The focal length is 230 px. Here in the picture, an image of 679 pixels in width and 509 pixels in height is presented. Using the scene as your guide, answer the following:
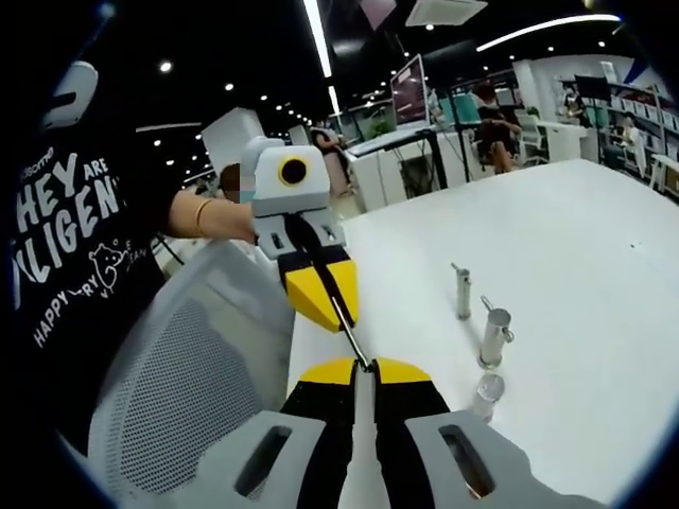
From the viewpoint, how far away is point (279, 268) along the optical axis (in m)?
0.146

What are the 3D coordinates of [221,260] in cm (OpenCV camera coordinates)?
(-20.0, 0.2, 29.9)

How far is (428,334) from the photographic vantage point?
22.6 centimetres

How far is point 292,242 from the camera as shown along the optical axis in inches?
6.79

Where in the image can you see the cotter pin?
(350,332)

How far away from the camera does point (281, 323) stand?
339 millimetres

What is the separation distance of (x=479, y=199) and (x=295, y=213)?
44.3 centimetres

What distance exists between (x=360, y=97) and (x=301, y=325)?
218.05 inches

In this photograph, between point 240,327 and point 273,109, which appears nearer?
point 240,327

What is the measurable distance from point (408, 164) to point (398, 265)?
197.4 cm

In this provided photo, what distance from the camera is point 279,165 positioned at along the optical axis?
172mm

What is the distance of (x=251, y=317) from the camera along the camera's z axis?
297mm

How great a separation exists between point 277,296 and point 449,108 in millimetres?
1890

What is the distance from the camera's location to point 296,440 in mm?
43

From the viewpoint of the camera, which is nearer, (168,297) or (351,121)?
(168,297)

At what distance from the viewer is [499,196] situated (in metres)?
0.440

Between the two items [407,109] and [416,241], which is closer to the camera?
[416,241]

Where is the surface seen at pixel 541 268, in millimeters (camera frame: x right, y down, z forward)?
(258, 14, 229)
